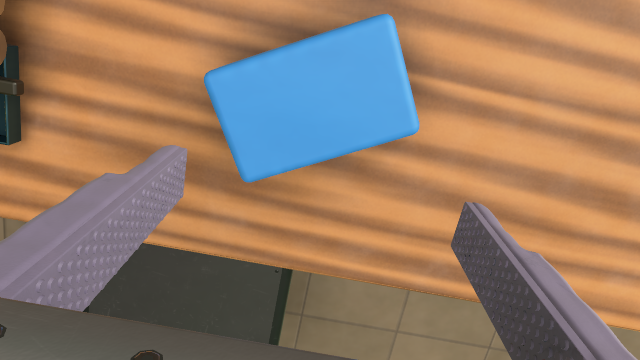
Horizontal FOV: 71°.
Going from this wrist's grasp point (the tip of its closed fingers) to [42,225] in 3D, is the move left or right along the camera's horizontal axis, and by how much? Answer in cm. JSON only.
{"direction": "left", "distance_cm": 7.4}

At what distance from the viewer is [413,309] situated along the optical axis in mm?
1357

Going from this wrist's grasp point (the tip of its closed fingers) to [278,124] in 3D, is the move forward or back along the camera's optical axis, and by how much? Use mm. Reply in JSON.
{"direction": "forward", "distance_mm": 158}

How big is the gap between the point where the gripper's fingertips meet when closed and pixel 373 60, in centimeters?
17.8

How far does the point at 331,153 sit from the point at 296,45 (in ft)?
0.299

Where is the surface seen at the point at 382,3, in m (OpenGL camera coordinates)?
(0.057, 0.162, -0.408)

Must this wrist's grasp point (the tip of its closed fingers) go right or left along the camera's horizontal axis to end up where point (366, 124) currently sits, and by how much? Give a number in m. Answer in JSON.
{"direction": "right", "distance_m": 0.037}

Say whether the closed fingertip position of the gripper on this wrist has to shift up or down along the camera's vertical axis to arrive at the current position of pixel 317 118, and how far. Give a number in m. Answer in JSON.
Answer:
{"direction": "up", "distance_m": 0.059}

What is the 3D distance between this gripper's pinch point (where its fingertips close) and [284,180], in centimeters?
26.2

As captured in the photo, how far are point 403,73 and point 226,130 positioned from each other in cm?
15.1

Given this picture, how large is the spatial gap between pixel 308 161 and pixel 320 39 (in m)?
0.099

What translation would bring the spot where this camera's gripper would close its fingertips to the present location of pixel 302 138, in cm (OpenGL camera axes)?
(-1.6, 4.3, -16.1)

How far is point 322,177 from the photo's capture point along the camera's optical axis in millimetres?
465

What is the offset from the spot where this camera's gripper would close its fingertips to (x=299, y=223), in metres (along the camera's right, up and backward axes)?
(-0.024, -0.039, -0.274)

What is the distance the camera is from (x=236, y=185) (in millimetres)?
470

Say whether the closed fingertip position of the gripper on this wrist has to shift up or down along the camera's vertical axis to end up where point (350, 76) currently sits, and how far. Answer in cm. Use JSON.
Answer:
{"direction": "up", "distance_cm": 9.1}

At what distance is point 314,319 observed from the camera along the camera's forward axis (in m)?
1.377

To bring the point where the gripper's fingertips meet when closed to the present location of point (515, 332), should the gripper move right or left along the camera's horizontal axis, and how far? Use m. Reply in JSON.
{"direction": "right", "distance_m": 0.061}

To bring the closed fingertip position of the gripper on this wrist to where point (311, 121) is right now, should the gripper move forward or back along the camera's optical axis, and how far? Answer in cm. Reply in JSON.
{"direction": "forward", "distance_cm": 15.7}

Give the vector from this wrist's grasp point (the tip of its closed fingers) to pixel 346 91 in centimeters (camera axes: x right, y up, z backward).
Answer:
(2.0, 7.9, -14.8)
